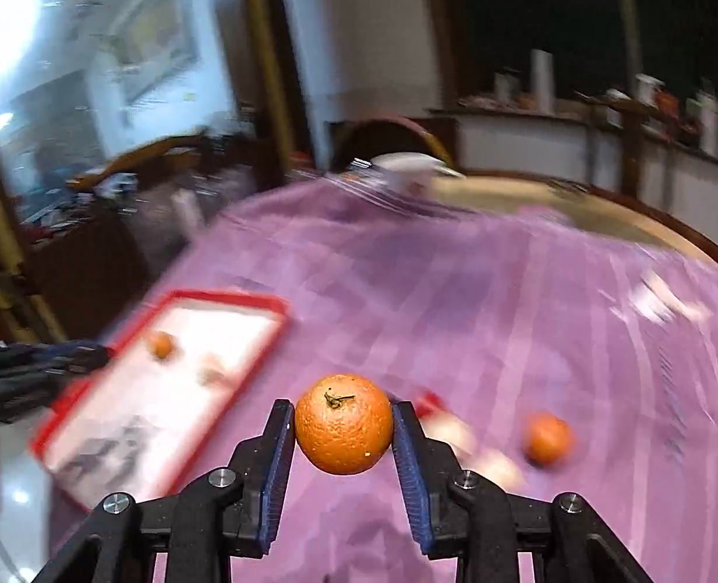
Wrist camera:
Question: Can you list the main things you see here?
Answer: I can see a black gripper, oranges, a red-rimmed white tray, a few pale objects and a purple cloth over a table.

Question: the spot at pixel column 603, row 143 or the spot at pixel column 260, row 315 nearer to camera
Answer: spot at pixel column 260, row 315

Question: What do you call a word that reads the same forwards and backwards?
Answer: It is called a palindrome, and "level" is one example.

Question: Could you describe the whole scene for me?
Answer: A black two-fingered gripper is holding an orange fruit above a table covered with a purple cloth. A white tray with a red rim sits to the left, and another orange fruit and some pale items lie on the cloth. The room behind is blurred, with chairs and a ledge holding bottles and other items.

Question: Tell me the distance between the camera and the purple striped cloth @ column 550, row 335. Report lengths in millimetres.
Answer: 321

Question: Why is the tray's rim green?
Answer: The tray's rim is actually red, around a white base.

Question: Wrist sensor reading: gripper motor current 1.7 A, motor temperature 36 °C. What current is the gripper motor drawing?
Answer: 1.7 A

